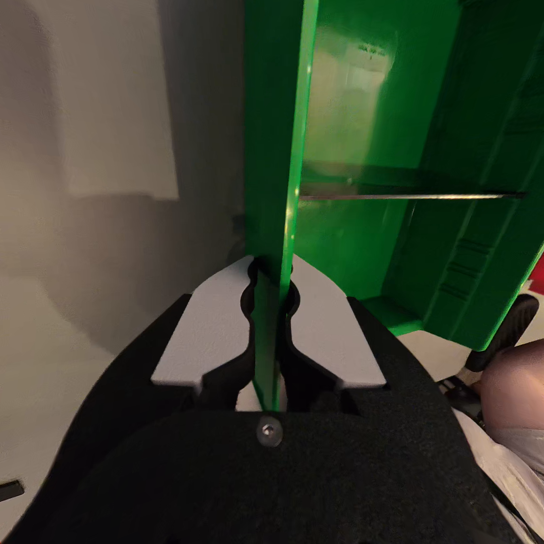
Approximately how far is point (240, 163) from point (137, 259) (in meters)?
0.100

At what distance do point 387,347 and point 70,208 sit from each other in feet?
0.598

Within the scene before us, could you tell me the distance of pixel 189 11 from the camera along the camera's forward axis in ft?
0.402

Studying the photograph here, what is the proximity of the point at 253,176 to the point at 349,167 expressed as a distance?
0.096 m

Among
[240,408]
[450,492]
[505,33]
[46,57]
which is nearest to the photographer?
[450,492]

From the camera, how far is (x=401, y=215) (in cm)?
22.8

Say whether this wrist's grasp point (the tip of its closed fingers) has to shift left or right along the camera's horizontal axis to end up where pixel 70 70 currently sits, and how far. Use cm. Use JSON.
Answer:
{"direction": "left", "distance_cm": 10.1}

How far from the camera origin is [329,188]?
14.4 centimetres

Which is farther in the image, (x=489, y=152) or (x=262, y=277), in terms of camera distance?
(x=489, y=152)

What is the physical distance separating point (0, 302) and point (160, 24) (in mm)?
189

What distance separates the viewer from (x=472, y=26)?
0.172 metres

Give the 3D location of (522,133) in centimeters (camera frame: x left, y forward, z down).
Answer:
(-17.7, 16.1, -9.7)

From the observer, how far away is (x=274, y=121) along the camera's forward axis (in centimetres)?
9.4

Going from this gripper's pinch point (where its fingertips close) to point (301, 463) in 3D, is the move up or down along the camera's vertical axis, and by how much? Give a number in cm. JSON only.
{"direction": "down", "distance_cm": 4.6}

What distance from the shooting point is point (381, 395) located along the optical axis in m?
0.060

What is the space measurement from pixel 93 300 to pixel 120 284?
0.021 m

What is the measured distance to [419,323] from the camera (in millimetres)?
236

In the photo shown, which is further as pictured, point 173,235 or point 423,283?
point 423,283

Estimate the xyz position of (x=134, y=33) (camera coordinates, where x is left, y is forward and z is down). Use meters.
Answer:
(0.072, 0.118, -0.124)

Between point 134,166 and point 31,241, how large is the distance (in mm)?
76

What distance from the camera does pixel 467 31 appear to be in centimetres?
17.4

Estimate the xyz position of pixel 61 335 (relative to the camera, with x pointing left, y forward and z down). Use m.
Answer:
(0.153, 0.165, 0.046)

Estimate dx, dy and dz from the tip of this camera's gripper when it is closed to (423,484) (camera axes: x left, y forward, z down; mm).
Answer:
(-29, -101, 48)

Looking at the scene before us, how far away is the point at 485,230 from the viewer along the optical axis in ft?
0.609

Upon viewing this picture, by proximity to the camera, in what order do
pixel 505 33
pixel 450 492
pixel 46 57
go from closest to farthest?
1. pixel 450 492
2. pixel 46 57
3. pixel 505 33

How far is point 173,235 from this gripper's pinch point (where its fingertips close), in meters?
0.076

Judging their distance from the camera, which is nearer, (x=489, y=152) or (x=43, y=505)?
(x=43, y=505)
